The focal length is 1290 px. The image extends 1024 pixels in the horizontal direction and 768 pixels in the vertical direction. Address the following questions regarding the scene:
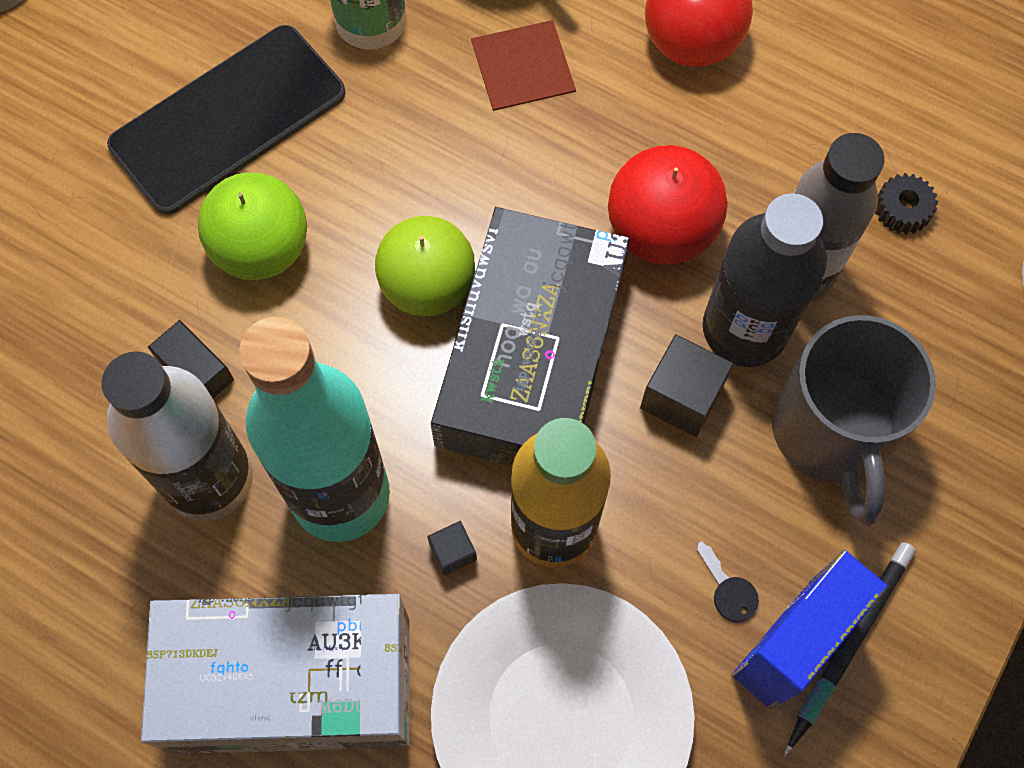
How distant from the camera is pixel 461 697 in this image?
0.717 meters

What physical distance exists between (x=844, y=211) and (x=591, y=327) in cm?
15.8

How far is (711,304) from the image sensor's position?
2.538ft

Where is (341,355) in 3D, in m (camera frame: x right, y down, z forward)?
(-0.106, -0.018, 0.801)

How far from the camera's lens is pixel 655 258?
79.0 centimetres

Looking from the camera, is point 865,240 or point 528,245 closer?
point 528,245

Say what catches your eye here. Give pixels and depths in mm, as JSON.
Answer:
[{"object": "box", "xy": [809, 631], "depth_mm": 658}, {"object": "key", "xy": [729, 589], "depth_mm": 748}]

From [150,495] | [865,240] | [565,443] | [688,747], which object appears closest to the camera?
[565,443]

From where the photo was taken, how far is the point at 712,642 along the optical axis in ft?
2.429

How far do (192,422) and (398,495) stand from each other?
0.519ft

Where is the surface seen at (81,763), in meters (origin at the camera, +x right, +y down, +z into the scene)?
(-0.239, 0.211, 0.716)

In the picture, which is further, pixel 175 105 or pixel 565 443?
pixel 175 105

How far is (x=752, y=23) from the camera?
2.912ft

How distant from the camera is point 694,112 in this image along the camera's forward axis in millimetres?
863

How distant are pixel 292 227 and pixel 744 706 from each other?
0.386 m

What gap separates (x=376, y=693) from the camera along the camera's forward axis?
25.73 inches

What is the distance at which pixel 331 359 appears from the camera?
0.800 metres

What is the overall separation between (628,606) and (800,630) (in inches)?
4.28
